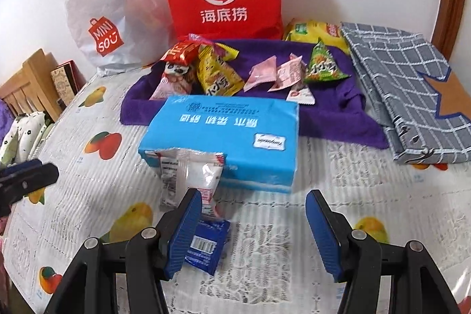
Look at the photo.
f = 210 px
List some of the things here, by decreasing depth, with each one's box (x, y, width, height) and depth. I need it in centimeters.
yellow snack bag: [284, 19, 66, 36]; 38.0 cm
pink snack packet: [243, 56, 34, 36]; 30.6 cm
pink snack packet: [268, 54, 34, 38]; 29.6 cm
green snack bag: [304, 39, 46, 44]; 28.6 cm
yellow snack bag: [197, 46, 47, 50]; 28.0 cm
red snack bag: [160, 40, 40, 26]; 27.0 cm
purple cloth: [120, 40, 268, 109]; 22.9 cm
blue tissue box: [139, 95, 160, 98]; 18.2 cm
white snack packet: [156, 148, 69, 71]; 17.2 cm
blue snack packet: [185, 219, 45, 57]; 15.7 cm

